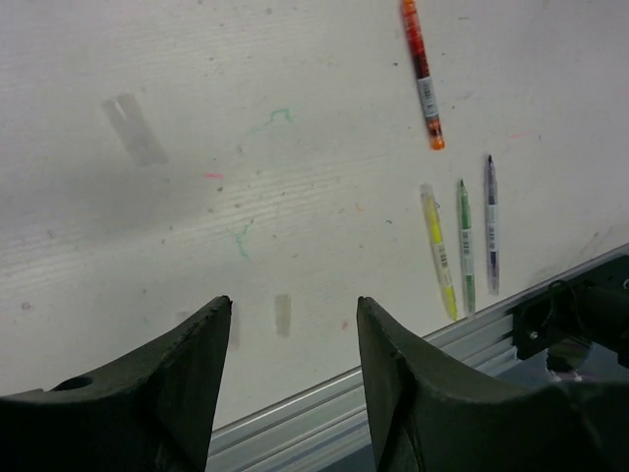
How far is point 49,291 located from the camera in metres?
0.231

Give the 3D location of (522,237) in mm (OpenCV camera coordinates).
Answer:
(209, -2, 395)

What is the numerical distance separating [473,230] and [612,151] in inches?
8.11

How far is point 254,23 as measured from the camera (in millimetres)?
237

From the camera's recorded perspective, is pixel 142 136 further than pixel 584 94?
No

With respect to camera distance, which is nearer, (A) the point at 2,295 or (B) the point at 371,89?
(A) the point at 2,295

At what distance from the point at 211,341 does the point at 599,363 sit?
0.581 meters

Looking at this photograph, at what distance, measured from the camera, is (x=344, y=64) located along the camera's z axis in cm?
26.8

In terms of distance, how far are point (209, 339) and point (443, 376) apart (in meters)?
0.070

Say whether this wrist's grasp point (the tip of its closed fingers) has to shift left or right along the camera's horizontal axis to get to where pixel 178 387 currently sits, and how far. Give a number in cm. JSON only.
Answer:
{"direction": "left", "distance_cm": 2.5}

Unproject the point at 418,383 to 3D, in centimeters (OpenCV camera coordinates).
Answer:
(1.8, 2.7, 7.2)

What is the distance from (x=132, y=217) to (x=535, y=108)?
0.355 meters

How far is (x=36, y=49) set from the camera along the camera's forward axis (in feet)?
0.651

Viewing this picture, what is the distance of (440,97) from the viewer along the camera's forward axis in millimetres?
308

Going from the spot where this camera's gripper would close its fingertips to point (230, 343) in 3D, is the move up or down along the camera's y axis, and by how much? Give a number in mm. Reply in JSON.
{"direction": "down", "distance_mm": 55}

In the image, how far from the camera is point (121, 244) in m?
0.241

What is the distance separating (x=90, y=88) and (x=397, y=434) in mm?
232

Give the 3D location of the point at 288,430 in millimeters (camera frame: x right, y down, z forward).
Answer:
(-28, 168, 334)

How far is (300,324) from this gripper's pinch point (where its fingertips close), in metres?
0.171

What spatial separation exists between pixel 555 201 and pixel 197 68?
371 mm

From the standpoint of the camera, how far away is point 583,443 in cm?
3.3

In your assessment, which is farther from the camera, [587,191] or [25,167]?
[587,191]

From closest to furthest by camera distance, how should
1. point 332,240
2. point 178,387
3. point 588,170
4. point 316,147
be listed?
1. point 178,387
2. point 316,147
3. point 332,240
4. point 588,170

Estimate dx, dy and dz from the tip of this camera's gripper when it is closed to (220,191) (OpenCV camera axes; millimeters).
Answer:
(-59, -56, 109)

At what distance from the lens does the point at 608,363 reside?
51.9 centimetres

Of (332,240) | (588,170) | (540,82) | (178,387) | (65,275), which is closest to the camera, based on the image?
(178,387)

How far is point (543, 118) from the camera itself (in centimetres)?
36.1
